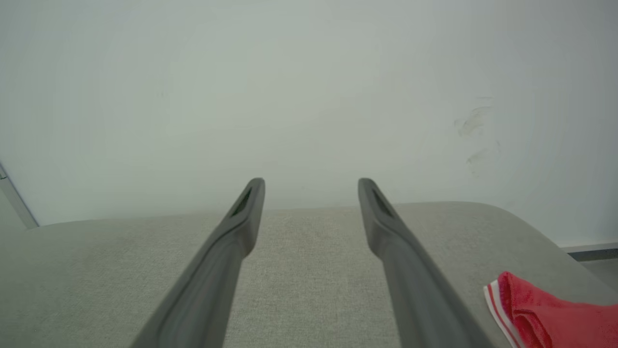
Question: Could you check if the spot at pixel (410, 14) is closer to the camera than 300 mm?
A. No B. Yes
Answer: A

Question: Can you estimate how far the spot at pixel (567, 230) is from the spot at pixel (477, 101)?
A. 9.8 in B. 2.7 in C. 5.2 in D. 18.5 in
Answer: D

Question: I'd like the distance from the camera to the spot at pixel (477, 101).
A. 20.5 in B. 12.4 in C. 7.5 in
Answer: A

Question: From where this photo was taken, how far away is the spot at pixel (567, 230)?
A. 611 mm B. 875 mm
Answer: A

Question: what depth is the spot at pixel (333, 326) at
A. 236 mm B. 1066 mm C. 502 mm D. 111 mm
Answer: A

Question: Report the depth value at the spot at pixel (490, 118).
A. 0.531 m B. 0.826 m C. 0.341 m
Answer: A

